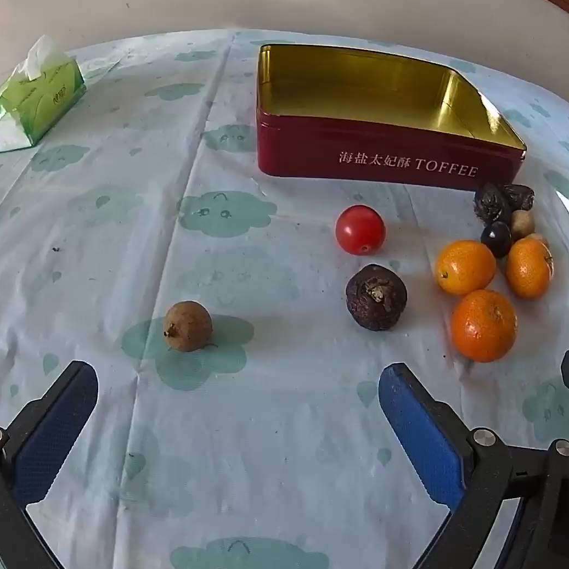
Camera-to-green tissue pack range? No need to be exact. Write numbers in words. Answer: three hundred seven millimetres
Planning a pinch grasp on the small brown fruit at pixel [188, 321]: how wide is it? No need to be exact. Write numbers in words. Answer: twenty-four millimetres
